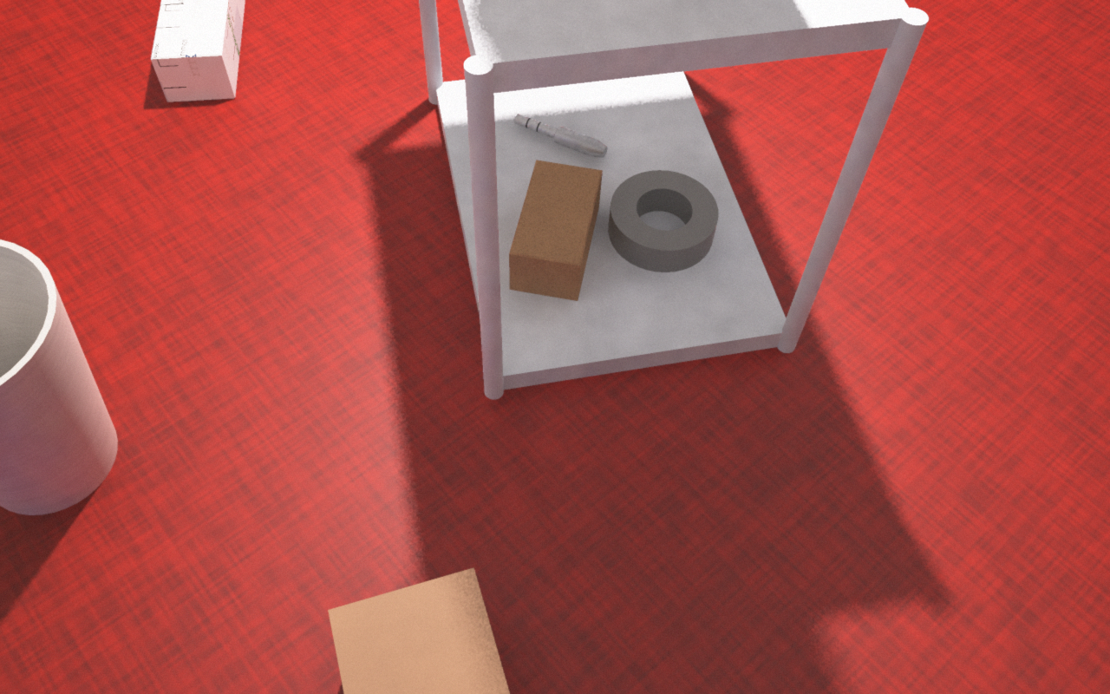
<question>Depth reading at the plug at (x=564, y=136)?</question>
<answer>Around 23.4 inches</answer>
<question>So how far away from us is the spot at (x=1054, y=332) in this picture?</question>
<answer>Around 21.6 inches</answer>
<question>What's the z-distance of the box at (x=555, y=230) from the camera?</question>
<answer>Around 20.5 inches</answer>
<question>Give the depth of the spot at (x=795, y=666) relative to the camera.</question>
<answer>Around 17.2 inches</answer>
